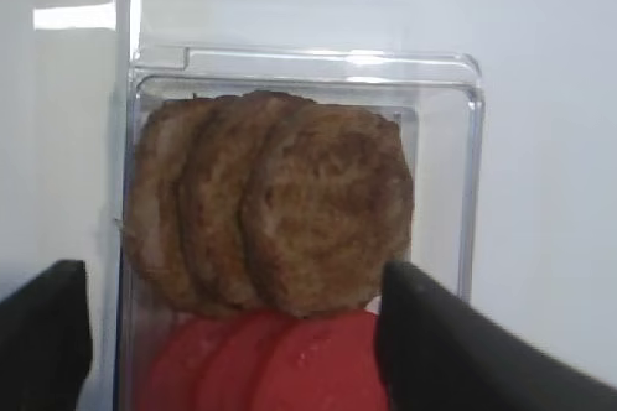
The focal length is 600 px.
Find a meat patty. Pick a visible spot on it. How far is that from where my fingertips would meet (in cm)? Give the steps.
Where the fingertips would meet: pixel (235, 305), depth ≈ 12.2 cm
Meat patty: pixel (326, 213), depth ≈ 23.4 cm
Forward = object depth - fingertip depth = 23.4 - 12.2 = 11.2 cm
Right of the fingertips ≈ 3.5 cm
Down from the fingertips ≈ -1.3 cm
Straight-line distance = sqrt(forward^2 + right^2 + down^2) = sqrt(11.2^2 + 3.5^2 + (-1.3)^2) = 11.8 cm
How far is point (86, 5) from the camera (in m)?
0.26
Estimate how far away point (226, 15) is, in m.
0.27
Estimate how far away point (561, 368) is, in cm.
8.0
